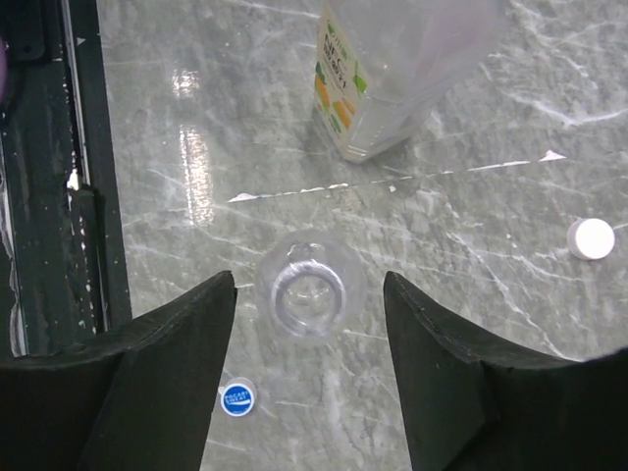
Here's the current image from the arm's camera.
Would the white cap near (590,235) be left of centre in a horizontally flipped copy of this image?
yes
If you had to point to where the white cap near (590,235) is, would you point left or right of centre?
right
